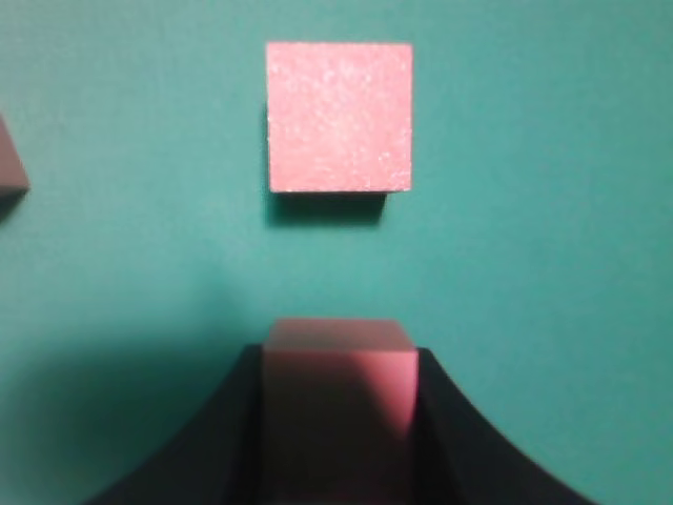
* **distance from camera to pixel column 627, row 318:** 6 inches
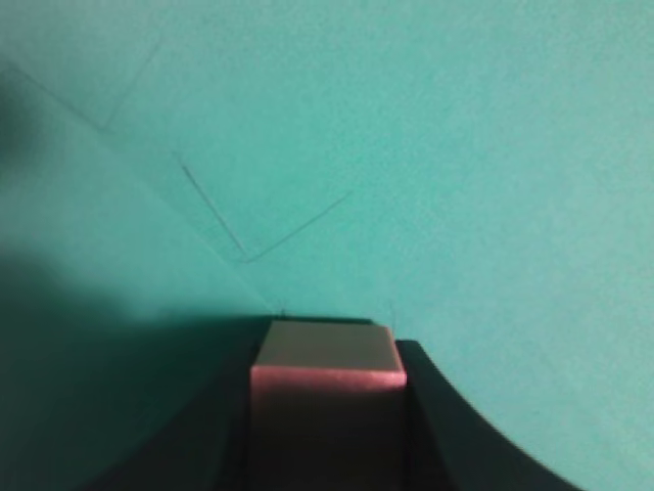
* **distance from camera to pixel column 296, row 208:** 5 inches
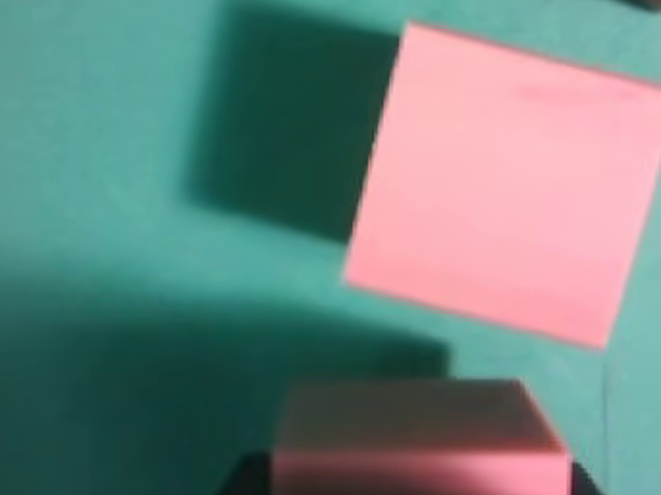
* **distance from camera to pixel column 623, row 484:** 5 inches
